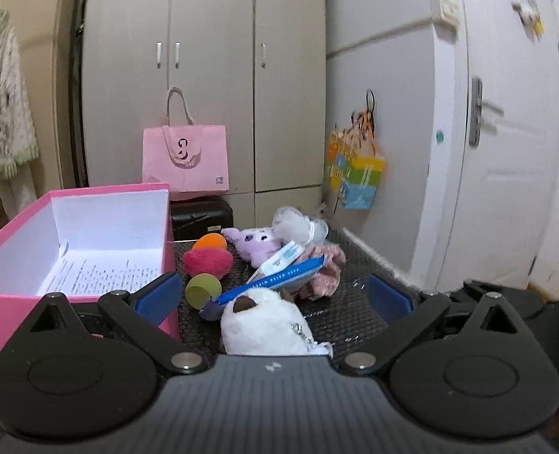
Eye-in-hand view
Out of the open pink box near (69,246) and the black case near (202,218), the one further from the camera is the black case.
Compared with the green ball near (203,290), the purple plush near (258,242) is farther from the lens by 11 centimeters.
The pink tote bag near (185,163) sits 100 centimeters from the camera.
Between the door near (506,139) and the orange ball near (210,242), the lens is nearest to the orange ball.
